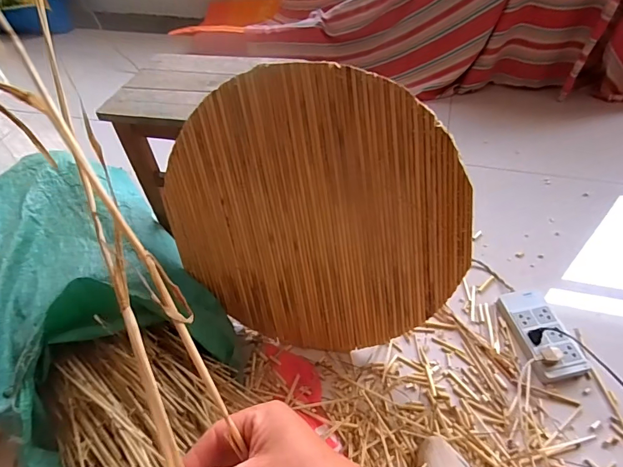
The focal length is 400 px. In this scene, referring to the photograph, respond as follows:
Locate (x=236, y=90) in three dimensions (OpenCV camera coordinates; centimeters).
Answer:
(-12.3, -23.5, 66.2)

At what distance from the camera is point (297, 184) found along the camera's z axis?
0.72 metres

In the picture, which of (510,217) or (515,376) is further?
(510,217)

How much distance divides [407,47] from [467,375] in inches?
47.72

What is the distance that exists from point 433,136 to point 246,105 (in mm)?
306

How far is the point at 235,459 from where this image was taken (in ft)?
0.92

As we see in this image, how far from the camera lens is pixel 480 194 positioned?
1.09 metres

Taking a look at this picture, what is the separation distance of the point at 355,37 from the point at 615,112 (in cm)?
99.8

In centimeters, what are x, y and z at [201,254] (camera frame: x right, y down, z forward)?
(-22.8, 4.3, 84.3)

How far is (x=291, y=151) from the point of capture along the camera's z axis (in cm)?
69.2

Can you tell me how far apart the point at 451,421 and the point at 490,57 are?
1254 millimetres

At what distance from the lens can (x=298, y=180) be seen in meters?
0.71

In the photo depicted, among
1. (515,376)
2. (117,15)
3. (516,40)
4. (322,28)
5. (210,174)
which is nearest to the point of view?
(210,174)

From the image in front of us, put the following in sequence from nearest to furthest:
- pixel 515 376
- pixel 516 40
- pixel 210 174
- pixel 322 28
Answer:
1. pixel 210 174
2. pixel 515 376
3. pixel 516 40
4. pixel 322 28

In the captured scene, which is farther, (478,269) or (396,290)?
(478,269)

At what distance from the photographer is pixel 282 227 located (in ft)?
2.52

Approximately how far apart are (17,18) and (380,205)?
2.54 m

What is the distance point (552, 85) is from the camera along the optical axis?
1468 mm

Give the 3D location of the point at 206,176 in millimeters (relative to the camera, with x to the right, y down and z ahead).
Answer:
(-195, -106, 752)

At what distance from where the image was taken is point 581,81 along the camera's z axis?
1499 millimetres

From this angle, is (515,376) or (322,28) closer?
(515,376)

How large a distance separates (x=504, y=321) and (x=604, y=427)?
253 mm

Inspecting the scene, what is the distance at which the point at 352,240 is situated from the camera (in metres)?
0.75
